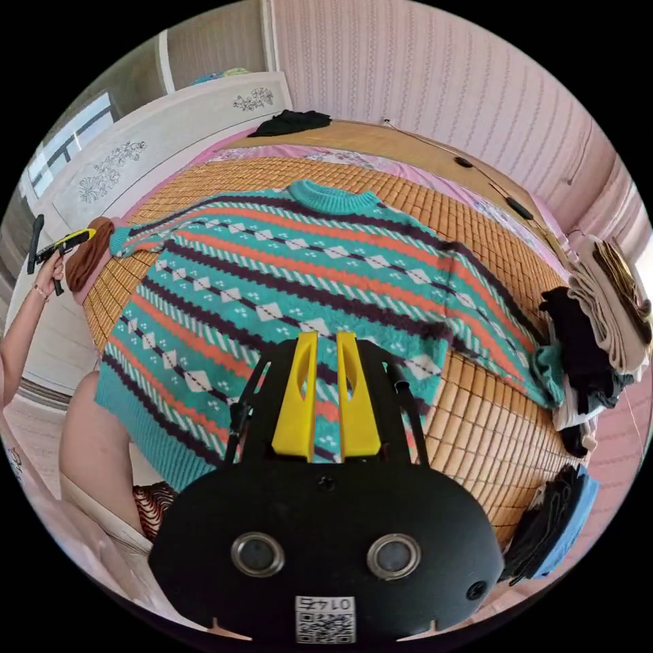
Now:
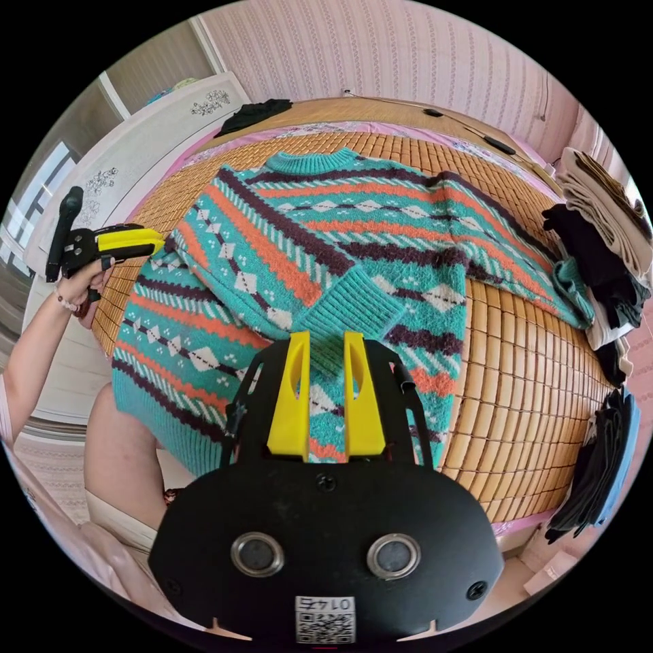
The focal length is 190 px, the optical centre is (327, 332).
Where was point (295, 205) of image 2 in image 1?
[309, 243]
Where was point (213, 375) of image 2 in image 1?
[205, 398]
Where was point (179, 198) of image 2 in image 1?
[197, 198]
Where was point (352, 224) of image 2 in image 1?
[358, 279]
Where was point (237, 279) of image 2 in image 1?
[237, 309]
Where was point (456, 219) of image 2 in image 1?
[454, 293]
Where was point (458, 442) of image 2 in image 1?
hidden
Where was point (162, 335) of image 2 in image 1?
[157, 345]
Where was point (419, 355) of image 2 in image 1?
hidden
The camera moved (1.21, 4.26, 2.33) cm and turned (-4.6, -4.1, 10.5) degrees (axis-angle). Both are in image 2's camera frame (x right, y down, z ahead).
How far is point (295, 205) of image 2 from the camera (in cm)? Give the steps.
Same point in image 1: (309, 243)
Lens distortion: too large to triangulate
Estimated depth ≈ 28.2 cm
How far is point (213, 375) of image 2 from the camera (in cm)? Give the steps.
Same point in image 1: (205, 398)
Lens distortion: too large to triangulate
Estimated depth ≈ 20.8 cm
